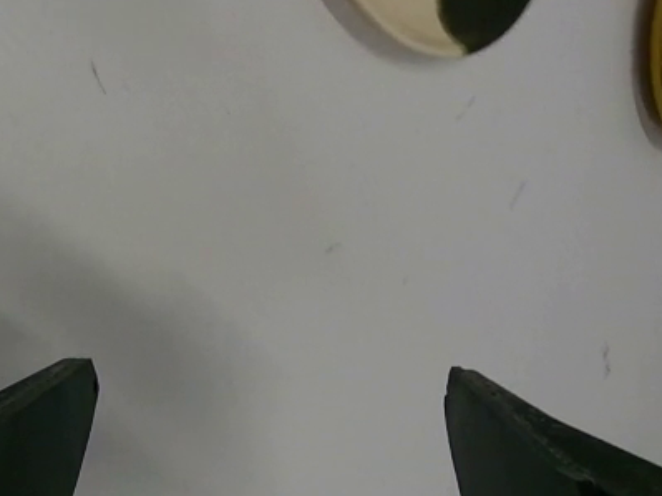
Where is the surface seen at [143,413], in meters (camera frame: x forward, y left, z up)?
(0.228, 0.068, -0.060)

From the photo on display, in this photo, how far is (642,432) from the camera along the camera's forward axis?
526mm

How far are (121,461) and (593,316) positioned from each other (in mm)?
330

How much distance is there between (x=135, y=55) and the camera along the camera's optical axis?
21.1 centimetres

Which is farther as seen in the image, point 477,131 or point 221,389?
point 477,131

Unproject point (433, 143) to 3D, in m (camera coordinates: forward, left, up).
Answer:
(0.312, -0.047, 0.048)

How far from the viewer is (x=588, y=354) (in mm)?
444

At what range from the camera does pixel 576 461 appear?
0.09 metres

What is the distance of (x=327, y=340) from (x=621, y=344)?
28.5cm

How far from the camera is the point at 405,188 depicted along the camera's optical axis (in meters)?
0.30

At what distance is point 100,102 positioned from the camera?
8.07 inches

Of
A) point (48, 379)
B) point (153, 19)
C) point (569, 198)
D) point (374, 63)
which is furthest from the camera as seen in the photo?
point (569, 198)

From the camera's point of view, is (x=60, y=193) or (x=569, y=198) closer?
(x=60, y=193)

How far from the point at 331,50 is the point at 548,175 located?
6.79 inches

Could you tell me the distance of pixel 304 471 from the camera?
0.931ft

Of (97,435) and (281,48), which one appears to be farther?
(281,48)

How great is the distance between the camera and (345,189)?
27.9cm

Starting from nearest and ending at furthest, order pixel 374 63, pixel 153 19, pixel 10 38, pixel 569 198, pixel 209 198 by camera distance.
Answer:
pixel 10 38, pixel 153 19, pixel 209 198, pixel 374 63, pixel 569 198

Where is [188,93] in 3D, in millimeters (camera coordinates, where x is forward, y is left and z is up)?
(225, 49, 52)

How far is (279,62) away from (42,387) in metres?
0.17

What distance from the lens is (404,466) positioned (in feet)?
1.08

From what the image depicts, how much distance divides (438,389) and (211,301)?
0.15 m

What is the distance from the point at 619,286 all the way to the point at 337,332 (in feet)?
0.86
